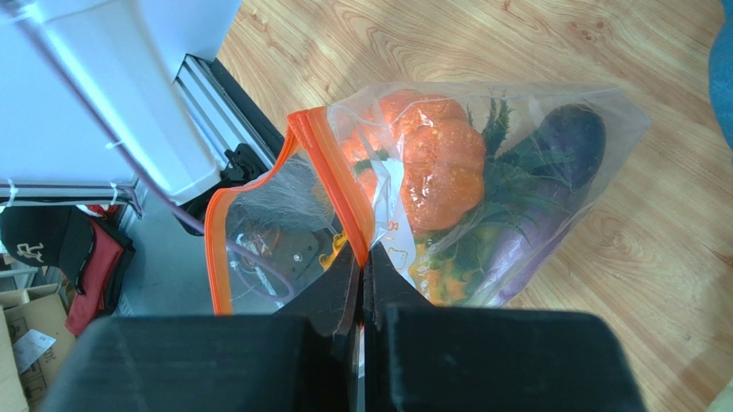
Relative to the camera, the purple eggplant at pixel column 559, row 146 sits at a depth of 0.20 m.
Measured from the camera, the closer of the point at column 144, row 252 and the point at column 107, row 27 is the point at column 107, row 27.
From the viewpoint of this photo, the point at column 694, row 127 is 0.26 m away.
